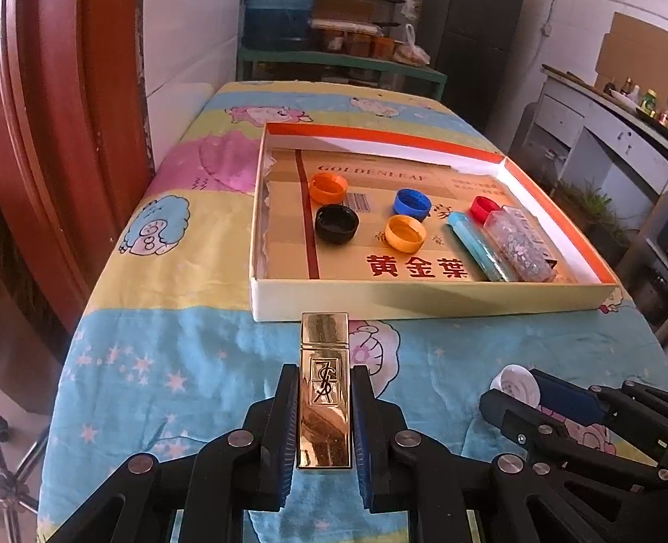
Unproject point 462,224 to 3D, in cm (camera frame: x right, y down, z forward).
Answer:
(10.4, -3.9, 25.5)

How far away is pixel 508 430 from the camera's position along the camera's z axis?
13.0 centimetres

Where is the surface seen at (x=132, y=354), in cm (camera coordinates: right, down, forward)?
(-10.7, 4.3, 14.9)

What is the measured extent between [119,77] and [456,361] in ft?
1.027

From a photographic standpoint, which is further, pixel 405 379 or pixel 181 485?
pixel 405 379

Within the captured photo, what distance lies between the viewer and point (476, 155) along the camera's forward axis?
1.202ft

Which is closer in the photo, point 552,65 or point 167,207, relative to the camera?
point 167,207

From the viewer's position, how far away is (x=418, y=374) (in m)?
0.167

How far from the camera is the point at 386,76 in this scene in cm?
211.7

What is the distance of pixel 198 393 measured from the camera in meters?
0.142

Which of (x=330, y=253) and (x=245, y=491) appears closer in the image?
(x=245, y=491)

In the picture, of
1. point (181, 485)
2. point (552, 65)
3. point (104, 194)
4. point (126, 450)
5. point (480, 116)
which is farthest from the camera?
point (480, 116)

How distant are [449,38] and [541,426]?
238.1 cm

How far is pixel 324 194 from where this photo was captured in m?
0.249

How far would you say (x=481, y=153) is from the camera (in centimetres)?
36.6

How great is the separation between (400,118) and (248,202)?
37.0cm

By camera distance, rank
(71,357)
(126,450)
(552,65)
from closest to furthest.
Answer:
1. (126,450)
2. (71,357)
3. (552,65)

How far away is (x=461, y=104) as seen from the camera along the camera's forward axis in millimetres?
2083

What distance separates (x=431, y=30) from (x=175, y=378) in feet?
8.060

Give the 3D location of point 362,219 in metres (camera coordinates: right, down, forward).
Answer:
(0.022, -0.040, 0.254)

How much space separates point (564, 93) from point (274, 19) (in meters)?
1.290

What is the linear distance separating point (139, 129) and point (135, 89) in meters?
0.039

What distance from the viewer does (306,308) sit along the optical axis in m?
0.172
